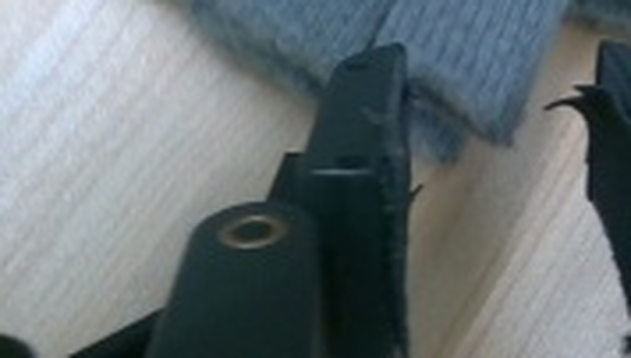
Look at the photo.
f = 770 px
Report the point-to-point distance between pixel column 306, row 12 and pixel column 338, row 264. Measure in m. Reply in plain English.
The segment joining pixel column 306, row 12 and pixel column 338, row 264 has a length of 0.062 m.
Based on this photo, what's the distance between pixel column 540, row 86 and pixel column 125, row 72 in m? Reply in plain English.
The 3D distance between pixel column 540, row 86 and pixel column 125, row 72 comes to 0.072 m.
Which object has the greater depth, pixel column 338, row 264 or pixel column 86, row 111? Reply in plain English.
Of the two, pixel column 338, row 264 and pixel column 86, row 111, the farther is pixel column 86, row 111.
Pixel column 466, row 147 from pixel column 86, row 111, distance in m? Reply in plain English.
The real-world distance between pixel column 466, row 147 and pixel column 86, row 111 is approximately 0.064 m.
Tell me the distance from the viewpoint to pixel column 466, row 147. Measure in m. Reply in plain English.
Pixel column 466, row 147 sits 0.131 m from the camera.
